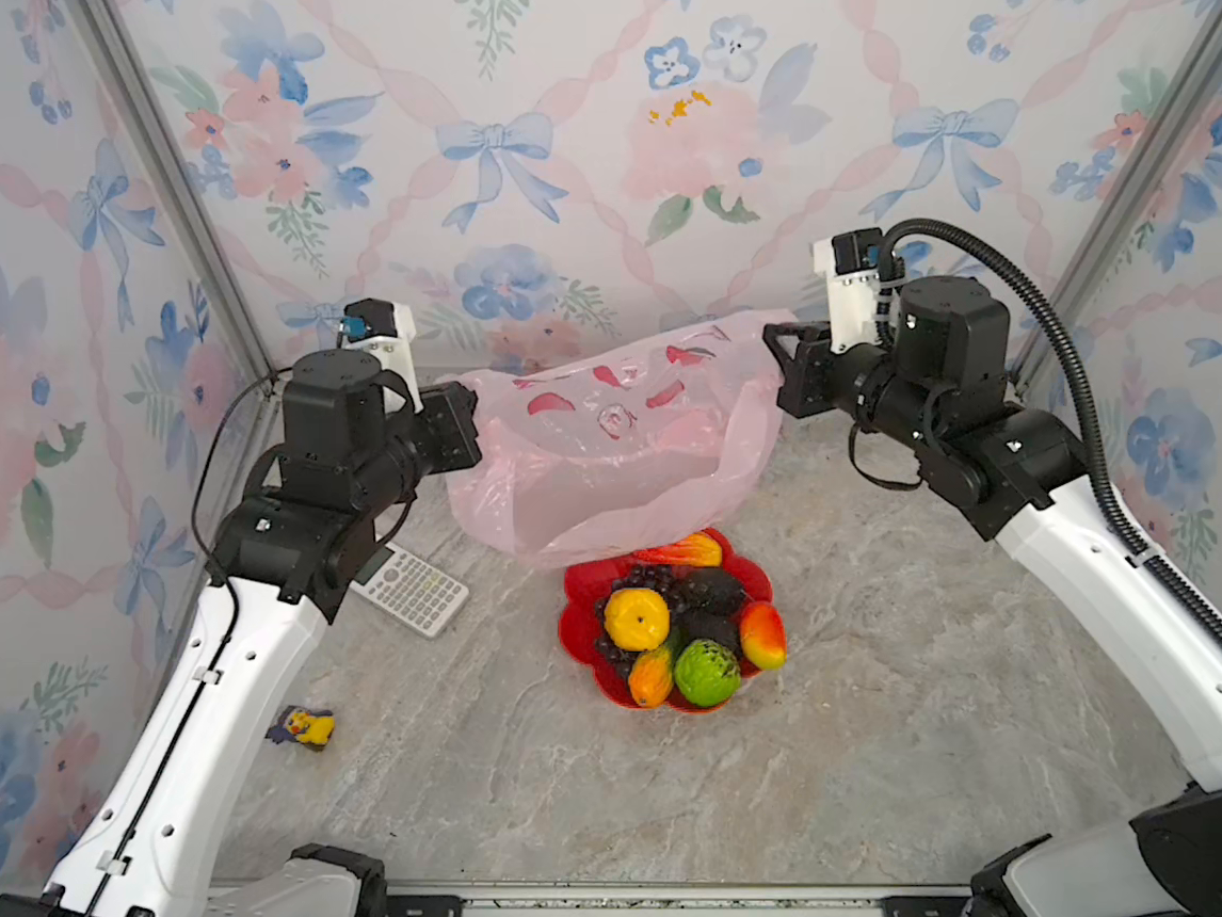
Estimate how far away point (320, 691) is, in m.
0.92
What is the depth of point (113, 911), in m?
0.38
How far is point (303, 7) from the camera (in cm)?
87.6
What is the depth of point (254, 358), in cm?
123.0
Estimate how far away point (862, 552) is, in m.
1.04
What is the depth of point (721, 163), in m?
1.01
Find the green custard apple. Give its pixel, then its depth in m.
(705, 672), 0.830 m
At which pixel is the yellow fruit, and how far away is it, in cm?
(637, 618), 86.6 cm
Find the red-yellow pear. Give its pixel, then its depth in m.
(762, 631), 0.880 m
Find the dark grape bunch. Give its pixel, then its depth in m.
(663, 578), 0.973 m
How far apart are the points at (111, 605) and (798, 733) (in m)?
0.78
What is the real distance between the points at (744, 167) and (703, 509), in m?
0.50
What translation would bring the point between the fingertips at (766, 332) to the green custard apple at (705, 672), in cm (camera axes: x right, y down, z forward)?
-4.3, 33.9, 9.8
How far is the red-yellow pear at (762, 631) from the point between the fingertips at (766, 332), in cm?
34.3
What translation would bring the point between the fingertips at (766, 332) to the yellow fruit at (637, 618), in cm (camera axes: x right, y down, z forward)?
-11.2, 29.1, 13.5
